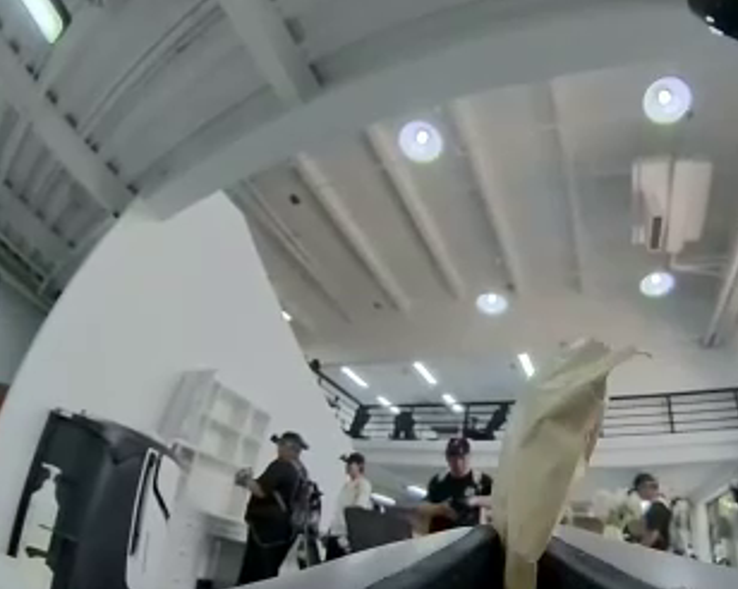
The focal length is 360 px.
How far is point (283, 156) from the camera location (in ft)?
6.31

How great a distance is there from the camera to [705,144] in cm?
342.1

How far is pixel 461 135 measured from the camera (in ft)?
17.02

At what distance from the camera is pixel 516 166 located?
17.583 feet

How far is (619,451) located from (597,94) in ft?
18.00

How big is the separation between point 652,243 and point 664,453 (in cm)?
350.5

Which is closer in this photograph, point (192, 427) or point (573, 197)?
point (192, 427)

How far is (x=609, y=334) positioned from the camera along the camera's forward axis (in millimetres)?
5993

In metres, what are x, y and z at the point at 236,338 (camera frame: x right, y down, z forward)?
(-1.415, 0.438, 3.977)

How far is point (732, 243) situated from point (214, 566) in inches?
329.53

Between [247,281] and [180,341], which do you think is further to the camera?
[247,281]

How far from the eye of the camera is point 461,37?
1.31 metres

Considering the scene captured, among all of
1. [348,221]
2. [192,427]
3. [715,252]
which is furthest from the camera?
[348,221]

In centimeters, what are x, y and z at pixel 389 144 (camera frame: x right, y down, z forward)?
(23.4, -238.3, 580.6)

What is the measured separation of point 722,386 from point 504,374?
179.90 inches

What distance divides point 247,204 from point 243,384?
431.0 centimetres

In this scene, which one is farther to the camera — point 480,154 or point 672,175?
point 480,154

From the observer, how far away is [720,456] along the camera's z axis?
3.57 m

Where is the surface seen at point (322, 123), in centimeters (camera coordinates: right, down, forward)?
(-24.4, -79.0, 171.7)

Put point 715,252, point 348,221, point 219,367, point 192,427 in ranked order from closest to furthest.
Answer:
point 192,427
point 219,367
point 715,252
point 348,221

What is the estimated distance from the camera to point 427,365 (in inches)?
314.57

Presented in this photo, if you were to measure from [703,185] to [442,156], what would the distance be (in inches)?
154.70

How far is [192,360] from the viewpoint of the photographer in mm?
3435
